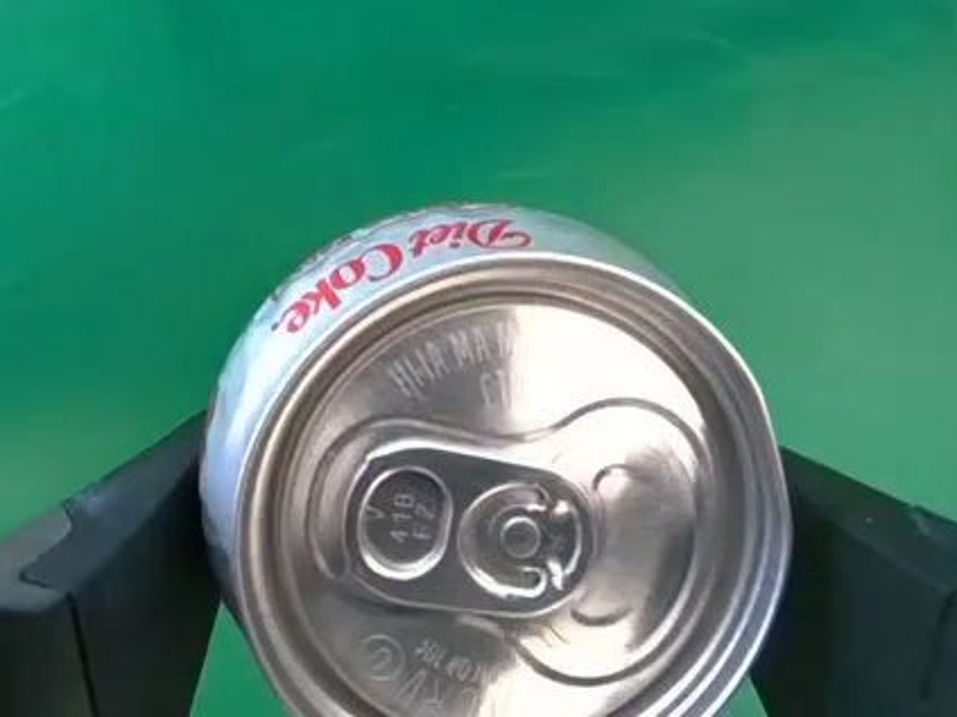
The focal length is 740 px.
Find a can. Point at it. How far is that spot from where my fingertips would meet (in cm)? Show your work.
Where the fingertips would meet: at (463, 445), depth ≈ 11.0 cm
Can: at (496, 512), depth ≈ 7.6 cm
Ahead = object depth - fingertip depth = 7.6 - 11.0 = -3.4 cm
Right of the fingertips ≈ 0.0 cm
Down from the fingertips ≈ 0.1 cm
Distance = sqrt(ahead^2 + right^2 + down^2) = sqrt((-3.4)^2 + 0.0^2 + 0.1^2) = 3.4 cm
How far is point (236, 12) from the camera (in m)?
0.231
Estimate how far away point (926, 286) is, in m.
0.238
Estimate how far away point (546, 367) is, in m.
0.078
